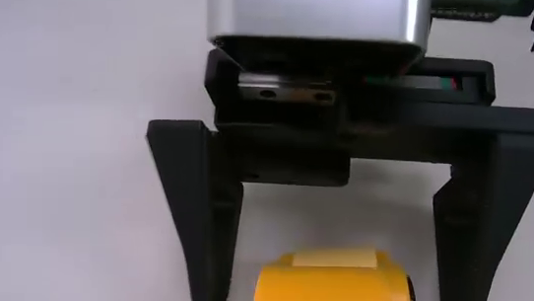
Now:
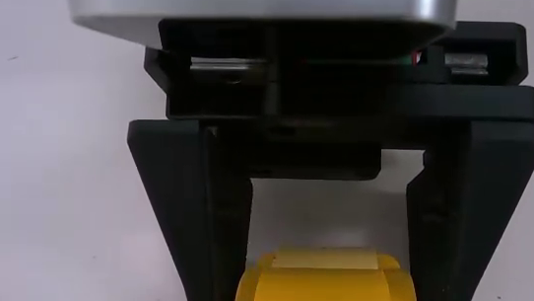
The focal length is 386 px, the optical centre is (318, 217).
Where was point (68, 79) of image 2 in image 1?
[134, 108]
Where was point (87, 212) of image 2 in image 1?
[154, 214]
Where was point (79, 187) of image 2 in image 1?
[146, 194]
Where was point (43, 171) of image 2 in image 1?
[117, 181]
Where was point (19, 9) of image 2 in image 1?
[93, 52]
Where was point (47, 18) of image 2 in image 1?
[116, 59]
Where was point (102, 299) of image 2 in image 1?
[169, 282]
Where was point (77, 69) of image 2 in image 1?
[141, 100]
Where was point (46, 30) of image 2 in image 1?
[115, 68]
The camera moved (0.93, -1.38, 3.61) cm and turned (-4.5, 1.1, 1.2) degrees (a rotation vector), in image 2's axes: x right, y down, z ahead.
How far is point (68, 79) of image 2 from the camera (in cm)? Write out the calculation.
Match in image 1: (134, 108)
Lens distortion: small
With the camera's turn undone = (134, 108) rotated by (4.5, -1.1, -1.2) degrees = (117, 77)
Disparity in x = 117 - 68 = 49 px
Pixels from centre = 117 - 318 = -201 px
Depth = (focal length · move right - pixels from centre · move ahead) / disparity = (386 · 0.93 - (-201) · 3.61) / 49 = (358.98 - (-725.61)) / 49 = 1084.59 / 49 = 22.1 cm
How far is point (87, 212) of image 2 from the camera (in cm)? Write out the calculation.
Match in image 1: (154, 214)
Lens distortion: small
With the camera's turn undone = (154, 214) rotated by (4.5, -1.1, -1.2) degrees = (144, 187)
Disparity in x = 144 - 87 = 57 px
Pixels from centre = 144 - 318 = -174 px
Depth = (focal length · move right - pixels from centre · move ahead) / disparity = (386 · 0.93 - (-174) · 3.61) / 57 = (358.98 - (-628.14)) / 57 = 987.12 / 57 = 17.3 cm
